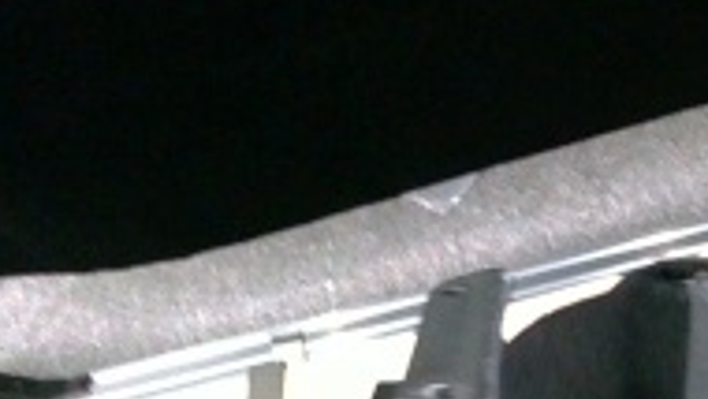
Q: What's the distance from my viewpoint to the surface at (57, 307) (inches)? Round it.
A: 60 in
Q: Identify the one closer to the camera: the surface at (676, 68) or the surface at (381, 247).
A: the surface at (676, 68)
Q: From where this photo was taken, how far away is the surface at (150, 371) (inches)? Round it.
A: 53 in
